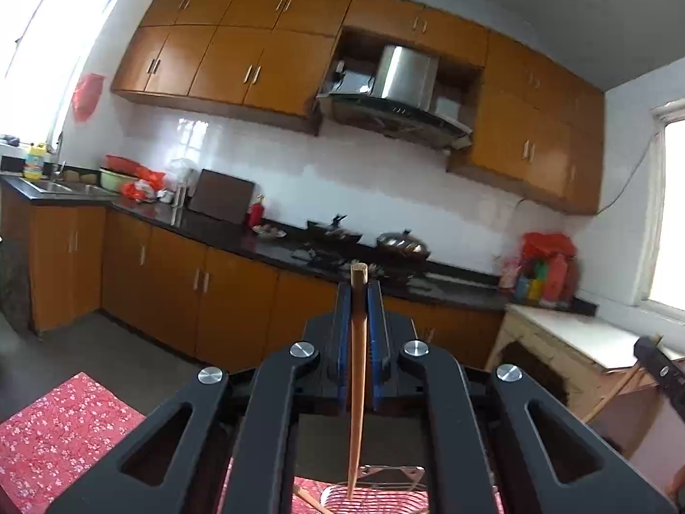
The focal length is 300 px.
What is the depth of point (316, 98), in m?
1.527
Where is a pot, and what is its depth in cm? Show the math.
Position in the image: (402, 245)
Edge pixels: (379, 236), (428, 249)
Apparent span = sqrt((428 - 379)**2 + (249 - 236)**2) = 51 px
Actual span ~ 27.8 cm
Depth = focal length * actual span / apparent span = 300 * 27.8 / 51 = 163.5 cm
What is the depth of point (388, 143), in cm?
193.8
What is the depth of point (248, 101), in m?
1.517
